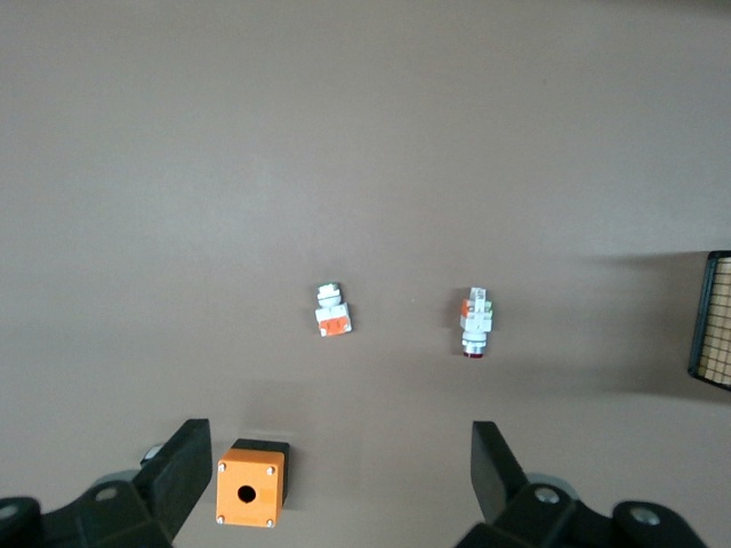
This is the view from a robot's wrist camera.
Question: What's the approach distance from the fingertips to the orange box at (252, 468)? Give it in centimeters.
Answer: Estimated 34 cm.

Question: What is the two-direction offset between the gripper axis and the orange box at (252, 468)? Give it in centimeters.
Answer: You'd move 13 cm to the left and 19 cm down.

